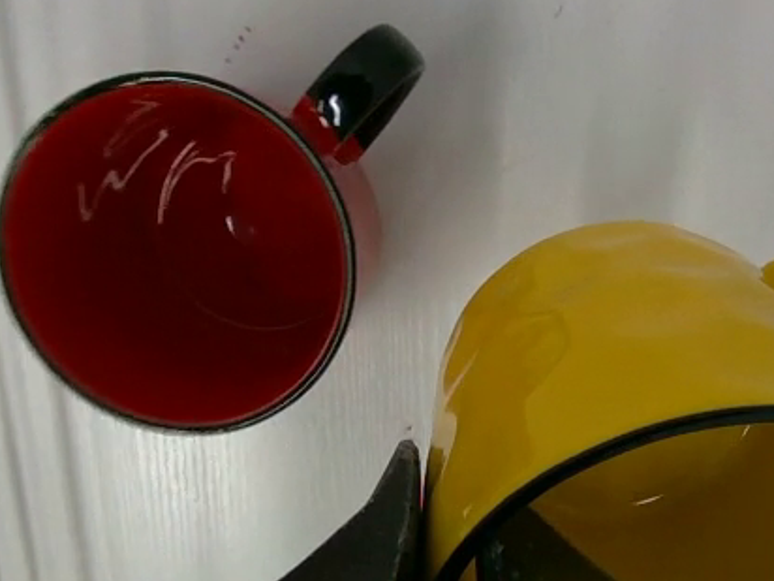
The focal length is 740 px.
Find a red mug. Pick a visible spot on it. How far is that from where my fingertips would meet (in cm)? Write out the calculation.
Where the fingertips would meet: pixel (451, 463), depth ≈ 14.9 cm
Red mug: pixel (190, 232), depth ≈ 25.1 cm
Forward = object depth − fingertip depth = 25.1 − 14.9 = 10.2 cm
Right of the fingertips ≈ -9.1 cm
Down from the fingertips ≈ -6.5 cm
Distance = √(forward² + right² + down²) = √(10.2² + (-9.1)² + (-6.5)²) = 15.1 cm
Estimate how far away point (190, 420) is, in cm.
19.1
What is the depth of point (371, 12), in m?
0.24
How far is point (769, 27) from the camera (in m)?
0.24
